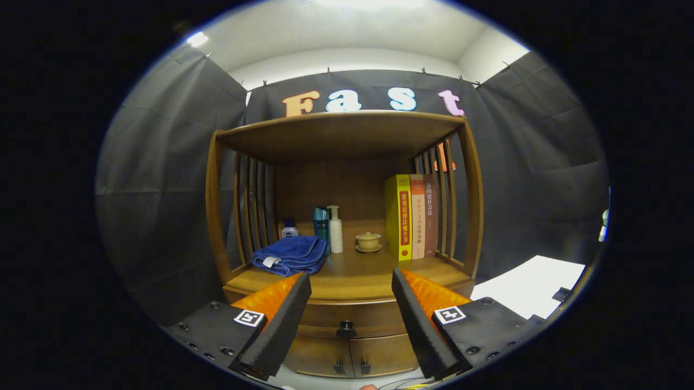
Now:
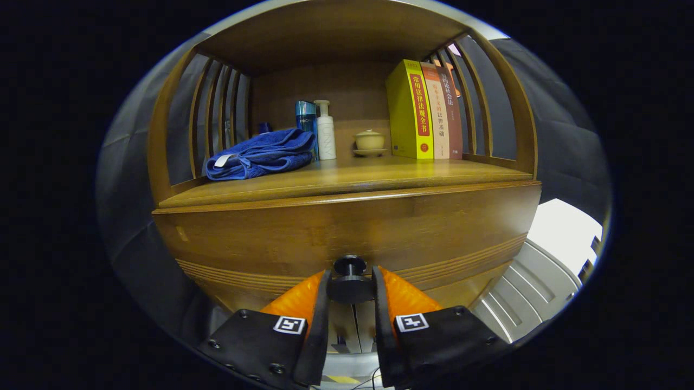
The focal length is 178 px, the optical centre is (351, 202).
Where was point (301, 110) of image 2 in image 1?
[317, 216]
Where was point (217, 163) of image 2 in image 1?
[264, 263]
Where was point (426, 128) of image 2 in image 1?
[407, 239]
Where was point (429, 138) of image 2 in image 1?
[408, 246]
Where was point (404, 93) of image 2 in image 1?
[394, 207]
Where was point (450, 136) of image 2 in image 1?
[425, 242]
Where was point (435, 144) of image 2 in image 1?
[413, 250]
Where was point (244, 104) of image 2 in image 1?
[270, 197]
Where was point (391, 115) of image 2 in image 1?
[386, 216]
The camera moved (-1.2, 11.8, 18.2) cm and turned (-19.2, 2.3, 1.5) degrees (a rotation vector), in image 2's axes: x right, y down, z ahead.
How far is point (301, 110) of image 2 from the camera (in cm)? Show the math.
In image 1: (317, 216)
Lens distortion: too large to triangulate
Depth ≈ 36.3 cm
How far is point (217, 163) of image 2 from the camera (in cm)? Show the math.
In image 1: (264, 263)
Lens distortion: too large to triangulate
Depth ≈ 21.8 cm
